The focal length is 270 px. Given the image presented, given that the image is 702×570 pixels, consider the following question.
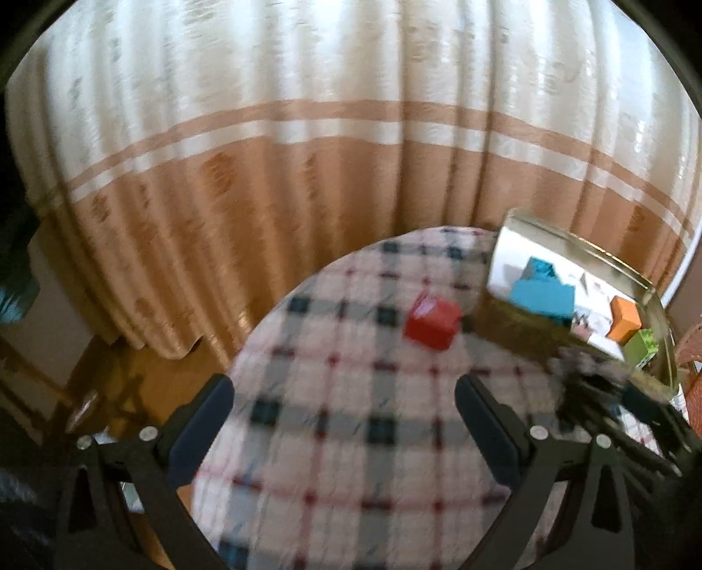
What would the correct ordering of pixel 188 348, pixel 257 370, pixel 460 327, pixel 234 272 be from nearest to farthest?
pixel 257 370
pixel 460 327
pixel 234 272
pixel 188 348

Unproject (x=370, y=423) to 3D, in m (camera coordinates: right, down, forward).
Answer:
(0.019, 0.087, 0.174)

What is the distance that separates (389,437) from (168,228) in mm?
580

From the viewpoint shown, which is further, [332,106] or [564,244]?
[332,106]

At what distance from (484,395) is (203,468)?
17.6 cm

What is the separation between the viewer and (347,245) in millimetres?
540

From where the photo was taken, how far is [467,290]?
0.271 m

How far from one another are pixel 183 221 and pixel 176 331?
46.7 cm

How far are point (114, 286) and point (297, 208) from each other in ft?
2.155

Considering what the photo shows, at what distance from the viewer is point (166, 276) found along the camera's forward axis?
0.648 m

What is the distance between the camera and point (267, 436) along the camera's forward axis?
0.161 metres

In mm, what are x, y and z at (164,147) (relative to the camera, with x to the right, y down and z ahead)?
(-343, -293, 367)

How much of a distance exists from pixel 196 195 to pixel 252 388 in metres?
0.392

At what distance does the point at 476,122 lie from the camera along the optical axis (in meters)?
0.289

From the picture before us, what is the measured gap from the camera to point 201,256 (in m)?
0.521

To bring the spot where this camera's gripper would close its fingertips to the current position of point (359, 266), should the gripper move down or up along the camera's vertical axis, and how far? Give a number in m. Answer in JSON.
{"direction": "up", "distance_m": 0.071}

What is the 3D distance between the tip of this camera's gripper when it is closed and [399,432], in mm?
81

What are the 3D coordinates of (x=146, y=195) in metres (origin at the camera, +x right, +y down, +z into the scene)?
(-0.407, -0.216, 0.411)

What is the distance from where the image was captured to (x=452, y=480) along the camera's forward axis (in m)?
0.140

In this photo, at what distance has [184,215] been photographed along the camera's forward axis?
1.511 feet

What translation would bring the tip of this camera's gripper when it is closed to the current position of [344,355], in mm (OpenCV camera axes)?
(1, 10, 83)

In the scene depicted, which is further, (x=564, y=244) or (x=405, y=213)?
(x=405, y=213)

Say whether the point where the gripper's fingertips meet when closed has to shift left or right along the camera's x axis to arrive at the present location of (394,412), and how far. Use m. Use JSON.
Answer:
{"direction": "right", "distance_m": 0.037}

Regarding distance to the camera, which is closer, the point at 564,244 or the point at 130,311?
the point at 564,244

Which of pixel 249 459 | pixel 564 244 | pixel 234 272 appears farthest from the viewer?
pixel 234 272

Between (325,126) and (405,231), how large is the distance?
0.235 m

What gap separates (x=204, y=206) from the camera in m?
0.427
